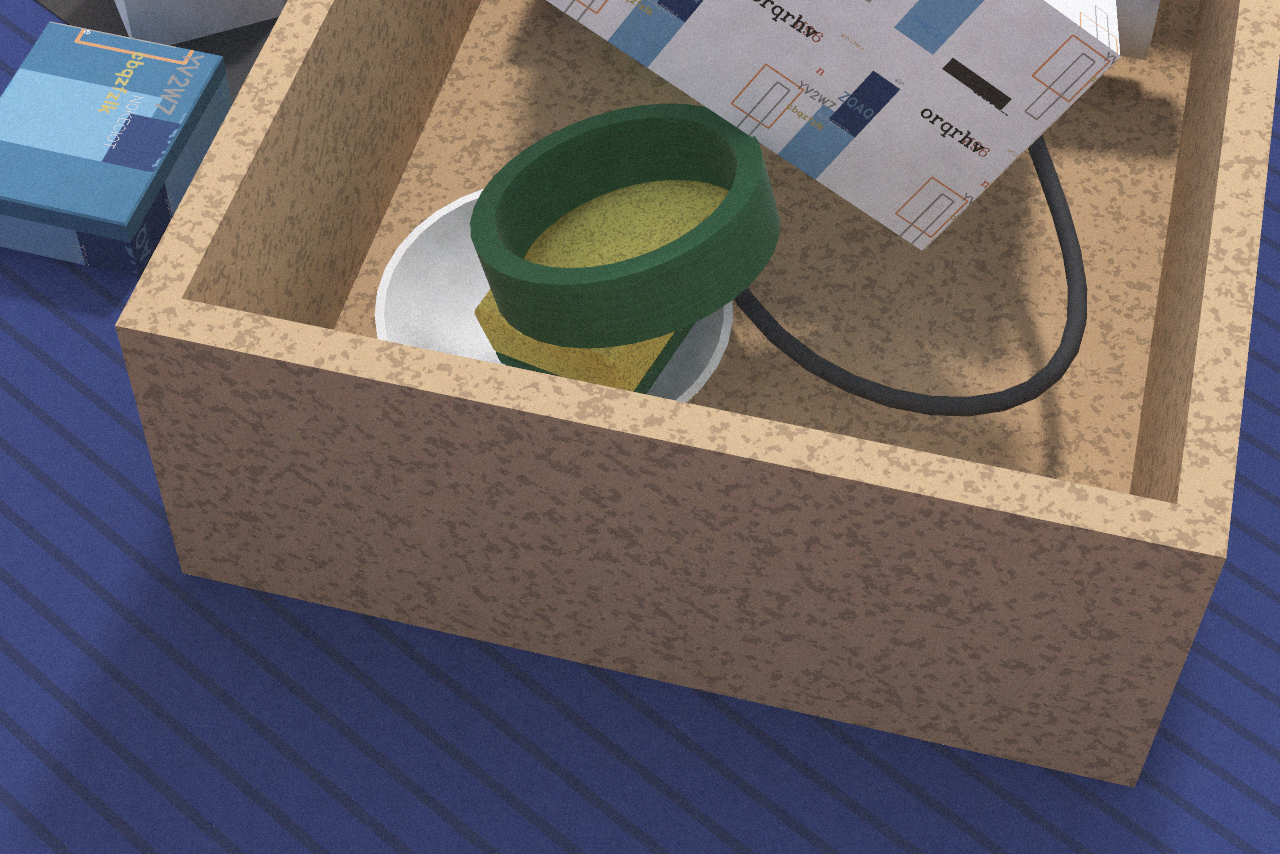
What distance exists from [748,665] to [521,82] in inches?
10.94

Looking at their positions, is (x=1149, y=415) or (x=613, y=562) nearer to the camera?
(x=613, y=562)

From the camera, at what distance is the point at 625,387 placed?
0.68 meters

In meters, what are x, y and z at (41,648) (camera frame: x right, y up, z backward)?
(-0.184, -0.068, -0.668)

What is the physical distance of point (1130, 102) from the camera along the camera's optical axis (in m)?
0.82

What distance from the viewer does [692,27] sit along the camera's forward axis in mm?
636

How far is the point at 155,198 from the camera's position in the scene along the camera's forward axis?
2.492ft

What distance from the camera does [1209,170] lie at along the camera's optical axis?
0.66 metres

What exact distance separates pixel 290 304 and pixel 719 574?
0.18m

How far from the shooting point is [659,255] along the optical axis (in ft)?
2.04

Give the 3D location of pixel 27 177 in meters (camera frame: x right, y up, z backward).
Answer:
(-0.212, 0.086, -0.752)

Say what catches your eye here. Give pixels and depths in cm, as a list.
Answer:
- box [103,144]: 76.3 cm

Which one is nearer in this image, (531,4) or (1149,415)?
(1149,415)

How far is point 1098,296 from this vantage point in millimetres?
758

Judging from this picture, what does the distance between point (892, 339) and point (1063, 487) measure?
19.0cm

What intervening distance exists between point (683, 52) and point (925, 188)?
8.6cm

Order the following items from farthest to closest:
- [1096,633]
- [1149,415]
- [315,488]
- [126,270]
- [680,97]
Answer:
[680,97] → [126,270] → [1149,415] → [315,488] → [1096,633]

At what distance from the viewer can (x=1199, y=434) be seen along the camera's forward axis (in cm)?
57.3
